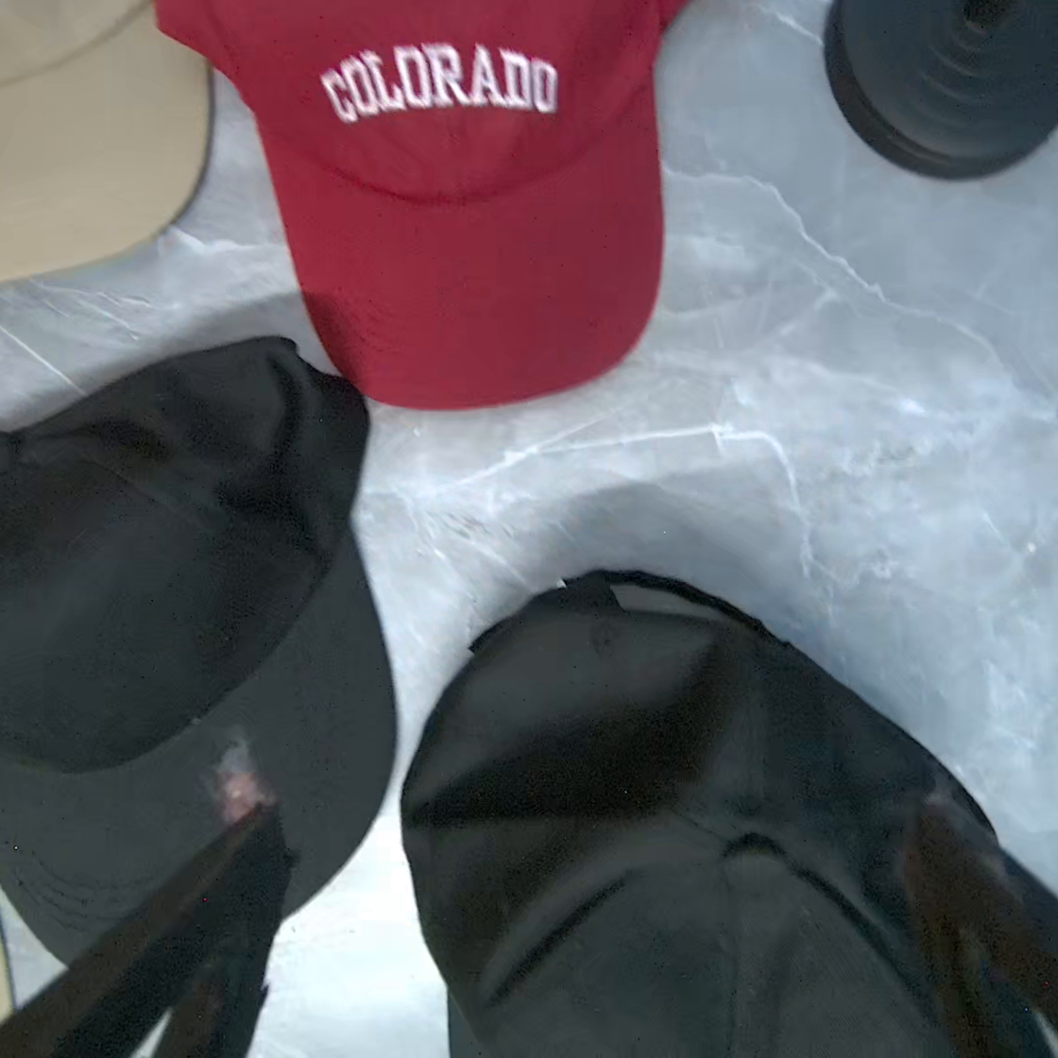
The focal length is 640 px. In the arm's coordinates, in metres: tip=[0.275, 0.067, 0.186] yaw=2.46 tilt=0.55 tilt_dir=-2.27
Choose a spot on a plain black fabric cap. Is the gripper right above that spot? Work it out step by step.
Plain black fabric cap: at (658, 792)
Spot straight below the gripper: (598, 684)
Error right in the image ≈ 0.016 m
Error up in the image ≈ -0.022 m
Image right, in the arm's axes = (cos(yaw), sin(yaw)) = (cos(2.46), sin(2.46)) = (-0.777, 0.630)
Image up, in the arm's axes = (-sin(yaw), cos(yaw)) = (-0.630, -0.777)
Move = error right × image right + error up × image up = 0.016 × (-0.777, 0.630) + (-0.022) × (-0.630, -0.777) = (0.001, 0.027) m
Target = tip + move = (0.275, 0.067) + (0.001, 0.027) = (0.276, 0.094) m
Distance to move = √(0.001² + 0.027²) = 0.027 m
Lined up (within 0.02 m)? 0.027 ≥ 0.02, so no
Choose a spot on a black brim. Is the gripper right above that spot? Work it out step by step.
Black brim: at (79, 839)
Spot straight below the gripper: (598, 684)
Error right in the image ≈ -0.206 m
Error up in the image ≈ -0.071 m
Image right, in the arm's axes = (cos(yaw), sin(yaw)) = (cos(2.46), sin(2.46)) = (-0.777, 0.630)
Image up, in the arm's axes = (-sin(yaw), cos(yaw)) = (-0.630, -0.777)
Move = error right × image right + error up × image up = -0.206 × (-0.777, 0.630) + (-0.071) × (-0.630, -0.777) = (0.205, -0.075) m
Target = tip + move = (0.275, 0.067) + (0.205, -0.075) = (0.480, -0.008) m
Distance to move = √(0.205² + (-0.075)²) = 0.218 m
Lined up (within 0.02 m)? 0.218 ≥ 0.02, so no
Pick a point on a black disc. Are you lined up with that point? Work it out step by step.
Black disc: at (954, 95)
Spot straight below the gripper: (598, 684)
Error right in the image ≈ 0.152 m
Error up in the image ≈ 0.220 m
Image right, in the arm's axes = (cos(yaw), sin(yaw)) = (cos(2.46), sin(2.46)) = (-0.777, 0.630)
Image up, in the arm's axes = (-sin(yaw), cos(yaw)) = (-0.630, -0.777)
Move = error right × image right + error up × image up = 0.152 × (-0.777, 0.630) + 0.220 × (-0.630, -0.777) = (-0.257, -0.075) m
Target = tip + move = (0.275, 0.067) + (-0.257, -0.075) = (0.018, -0.008) m
Distance to move = √((-0.257)² + (-0.075)²) = 0.268 m
Lined up (within 0.02 m)? 0.268 ≥ 0.02, so no
